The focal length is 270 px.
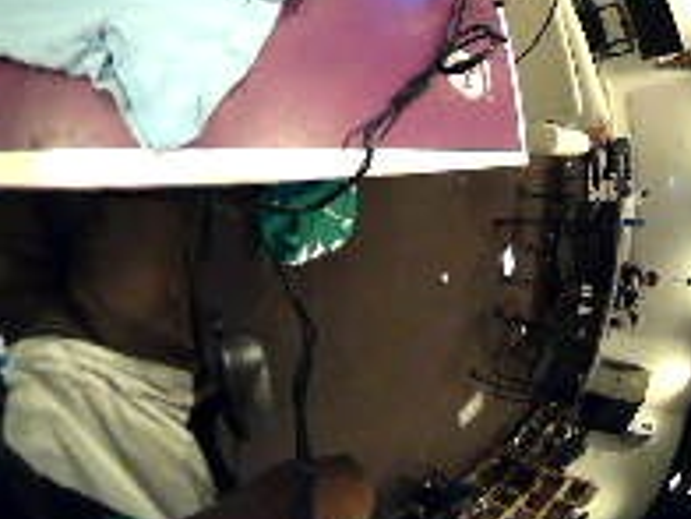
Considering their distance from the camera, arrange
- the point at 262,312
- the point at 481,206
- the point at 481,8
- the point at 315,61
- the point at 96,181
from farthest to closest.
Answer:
the point at 481,206 > the point at 262,312 > the point at 481,8 > the point at 315,61 > the point at 96,181

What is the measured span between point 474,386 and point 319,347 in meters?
1.61

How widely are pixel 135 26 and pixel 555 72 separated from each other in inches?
46.97

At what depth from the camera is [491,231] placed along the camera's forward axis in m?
1.72

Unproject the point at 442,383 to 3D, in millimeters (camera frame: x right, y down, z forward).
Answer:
(652, 889, 1854)

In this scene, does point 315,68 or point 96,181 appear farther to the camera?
point 315,68

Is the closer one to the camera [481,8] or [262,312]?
[481,8]

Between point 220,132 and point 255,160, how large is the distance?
3.7cm

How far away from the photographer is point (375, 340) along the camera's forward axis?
1412 millimetres

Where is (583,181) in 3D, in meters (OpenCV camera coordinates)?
(2.530, -0.605, 2.236)

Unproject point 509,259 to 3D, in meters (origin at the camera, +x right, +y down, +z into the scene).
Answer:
(1.240, 0.067, 1.943)

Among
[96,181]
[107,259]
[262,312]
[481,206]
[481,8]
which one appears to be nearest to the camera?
[96,181]

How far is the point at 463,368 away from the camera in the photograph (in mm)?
1958

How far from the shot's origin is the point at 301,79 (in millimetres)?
202

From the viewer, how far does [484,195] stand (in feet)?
5.28

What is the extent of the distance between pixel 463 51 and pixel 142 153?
0.42 m

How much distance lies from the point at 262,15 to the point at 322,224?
888 mm

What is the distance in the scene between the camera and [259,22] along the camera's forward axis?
6.06 inches

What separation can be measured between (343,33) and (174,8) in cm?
16.4

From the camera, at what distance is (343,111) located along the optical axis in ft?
0.76

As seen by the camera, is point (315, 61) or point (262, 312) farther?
point (262, 312)

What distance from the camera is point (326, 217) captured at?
1.04 meters

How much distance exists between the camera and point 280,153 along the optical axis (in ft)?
0.70
